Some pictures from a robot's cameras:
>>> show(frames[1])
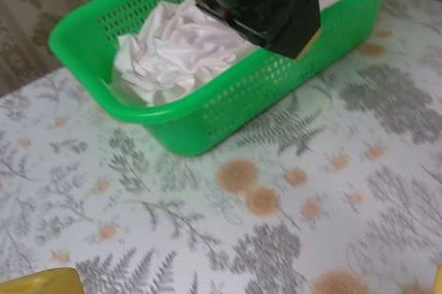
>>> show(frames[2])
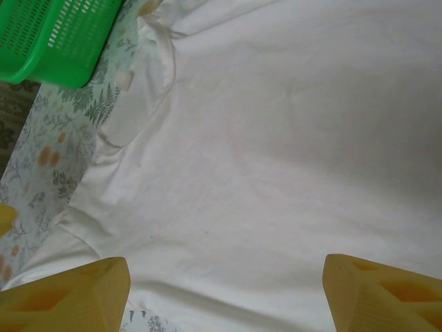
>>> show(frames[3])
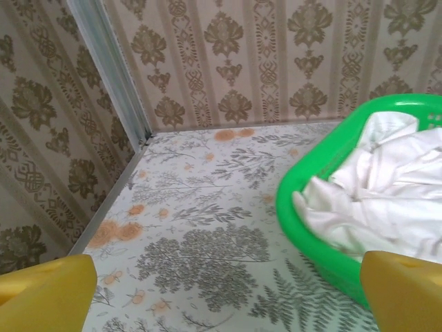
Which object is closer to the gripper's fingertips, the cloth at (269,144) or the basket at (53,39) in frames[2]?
the cloth

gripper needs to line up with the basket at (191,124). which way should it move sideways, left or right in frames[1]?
left

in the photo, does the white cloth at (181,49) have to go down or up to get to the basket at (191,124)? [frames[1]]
down

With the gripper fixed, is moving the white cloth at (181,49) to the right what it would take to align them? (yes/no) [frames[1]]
yes

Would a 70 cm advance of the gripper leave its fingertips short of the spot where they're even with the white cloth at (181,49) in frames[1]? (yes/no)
no

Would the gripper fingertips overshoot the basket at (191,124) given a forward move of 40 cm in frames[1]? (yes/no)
yes

